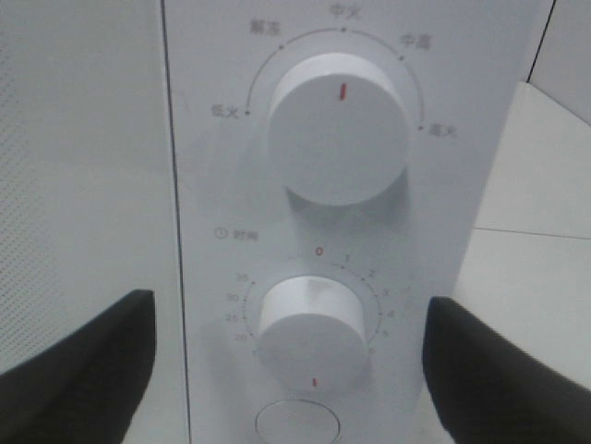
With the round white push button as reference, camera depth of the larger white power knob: closer.
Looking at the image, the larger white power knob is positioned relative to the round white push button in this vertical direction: up.
